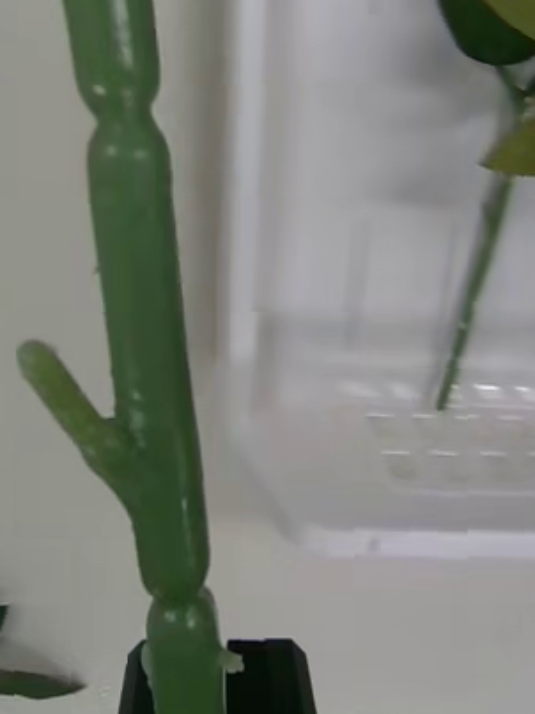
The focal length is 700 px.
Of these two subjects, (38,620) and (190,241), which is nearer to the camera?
(190,241)

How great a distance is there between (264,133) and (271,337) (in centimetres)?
11.3

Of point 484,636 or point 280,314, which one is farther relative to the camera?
point 484,636

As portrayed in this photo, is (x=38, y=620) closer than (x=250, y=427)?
No

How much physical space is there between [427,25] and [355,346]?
17.3 centimetres

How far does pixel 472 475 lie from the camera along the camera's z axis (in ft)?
1.181

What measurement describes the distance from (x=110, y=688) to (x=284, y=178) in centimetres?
36.3

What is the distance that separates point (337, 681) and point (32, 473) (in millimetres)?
251

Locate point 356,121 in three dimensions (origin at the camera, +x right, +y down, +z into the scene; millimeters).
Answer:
(46, -123, 362)

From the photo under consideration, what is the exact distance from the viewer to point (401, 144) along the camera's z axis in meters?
0.367

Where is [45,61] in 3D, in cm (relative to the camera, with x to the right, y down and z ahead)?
(-11.6, -15.5, 34.5)

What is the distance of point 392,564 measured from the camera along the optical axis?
461 mm

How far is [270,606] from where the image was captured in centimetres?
46.7

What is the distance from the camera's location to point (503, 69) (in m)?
0.354

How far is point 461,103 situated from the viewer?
0.361 m

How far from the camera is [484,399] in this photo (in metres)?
0.417

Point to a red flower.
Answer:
[133, 330]

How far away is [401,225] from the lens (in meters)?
0.382
